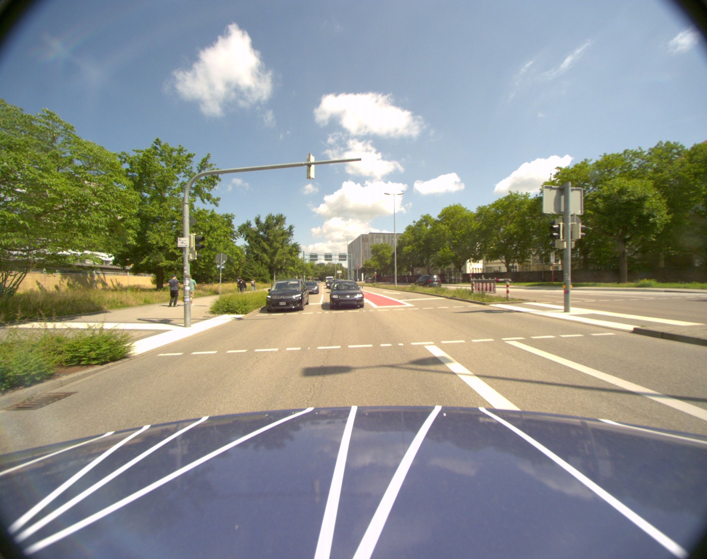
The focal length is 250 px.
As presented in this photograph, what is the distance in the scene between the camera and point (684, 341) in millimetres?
5068

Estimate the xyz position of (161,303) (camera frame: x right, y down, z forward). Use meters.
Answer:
(-12.14, 1.30, 15.61)

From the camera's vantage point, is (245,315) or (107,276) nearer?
(245,315)

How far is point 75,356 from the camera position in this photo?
460cm

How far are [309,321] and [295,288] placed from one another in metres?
4.65

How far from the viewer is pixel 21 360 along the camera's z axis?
3.77 m

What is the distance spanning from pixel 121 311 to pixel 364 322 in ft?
39.5

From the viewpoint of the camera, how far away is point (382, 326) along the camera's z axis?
855cm

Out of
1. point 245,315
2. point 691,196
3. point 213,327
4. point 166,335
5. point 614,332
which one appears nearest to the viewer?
point 614,332

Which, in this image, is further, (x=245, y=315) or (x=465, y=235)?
(x=465, y=235)

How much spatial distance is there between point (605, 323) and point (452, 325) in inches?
174

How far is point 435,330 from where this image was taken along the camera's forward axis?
766 cm

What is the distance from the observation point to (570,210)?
862cm

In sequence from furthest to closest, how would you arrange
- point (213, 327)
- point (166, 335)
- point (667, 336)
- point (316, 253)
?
point (316, 253) → point (213, 327) → point (166, 335) → point (667, 336)

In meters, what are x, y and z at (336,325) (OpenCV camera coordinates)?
(-0.66, 1.53, 8.90)

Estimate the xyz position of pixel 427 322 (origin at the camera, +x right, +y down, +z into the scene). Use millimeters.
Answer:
(2580, 1438, 8880)

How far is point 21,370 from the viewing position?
12.2ft

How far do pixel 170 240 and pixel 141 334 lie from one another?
50.0 feet

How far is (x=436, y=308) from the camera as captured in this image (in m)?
12.6

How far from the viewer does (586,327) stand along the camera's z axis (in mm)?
7096

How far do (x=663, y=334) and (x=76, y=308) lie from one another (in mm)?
20164

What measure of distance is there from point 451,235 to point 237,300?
52.3 m

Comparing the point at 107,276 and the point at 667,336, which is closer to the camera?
the point at 667,336
